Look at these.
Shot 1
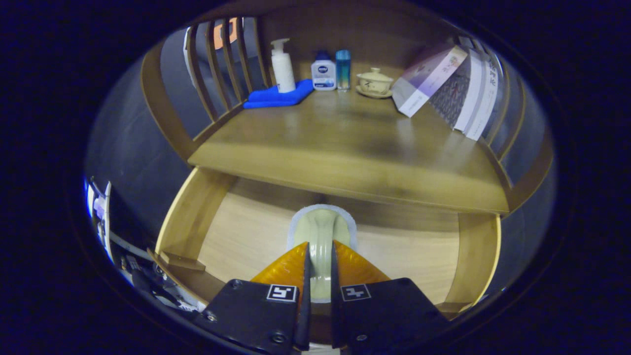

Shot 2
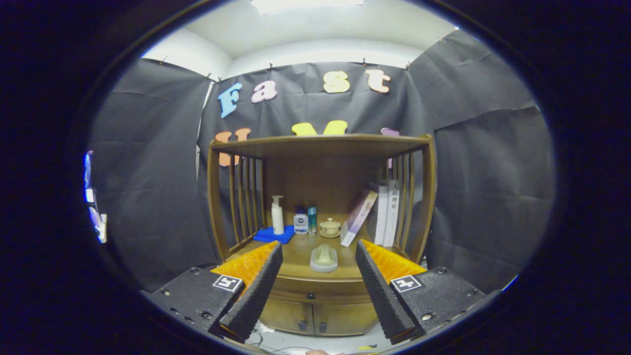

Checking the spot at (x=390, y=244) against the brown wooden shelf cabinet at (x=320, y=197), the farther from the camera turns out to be the brown wooden shelf cabinet at (x=320, y=197).
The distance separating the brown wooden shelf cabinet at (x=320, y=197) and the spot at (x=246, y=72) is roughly 56 inches.
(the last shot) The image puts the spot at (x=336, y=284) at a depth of 12 inches.
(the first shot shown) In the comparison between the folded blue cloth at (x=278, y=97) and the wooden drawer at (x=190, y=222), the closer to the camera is the wooden drawer.
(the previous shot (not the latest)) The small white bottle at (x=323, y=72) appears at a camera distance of 11 inches.
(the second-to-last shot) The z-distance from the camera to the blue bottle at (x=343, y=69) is 11 inches.
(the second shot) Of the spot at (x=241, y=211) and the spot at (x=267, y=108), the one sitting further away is the spot at (x=267, y=108).
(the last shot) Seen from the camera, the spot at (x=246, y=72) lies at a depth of 39 inches.
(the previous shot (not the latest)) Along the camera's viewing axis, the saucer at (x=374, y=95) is 11 inches out.
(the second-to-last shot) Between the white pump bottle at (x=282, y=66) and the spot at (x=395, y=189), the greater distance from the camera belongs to the white pump bottle at (x=282, y=66).
